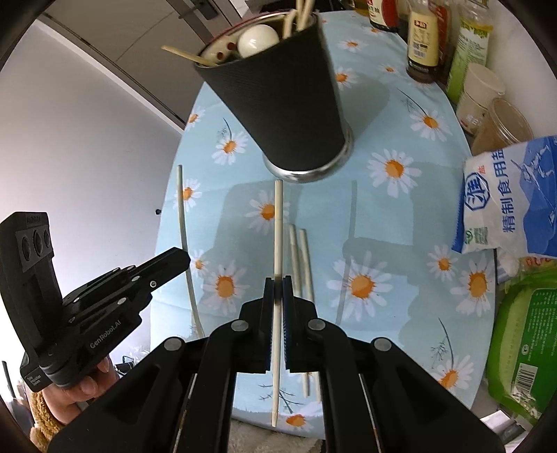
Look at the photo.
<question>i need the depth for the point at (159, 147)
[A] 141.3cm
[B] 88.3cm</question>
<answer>[A] 141.3cm</answer>
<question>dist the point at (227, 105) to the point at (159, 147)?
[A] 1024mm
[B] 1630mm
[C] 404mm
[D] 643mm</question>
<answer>[B] 1630mm</answer>
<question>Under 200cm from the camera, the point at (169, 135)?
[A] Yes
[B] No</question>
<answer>[A] Yes</answer>
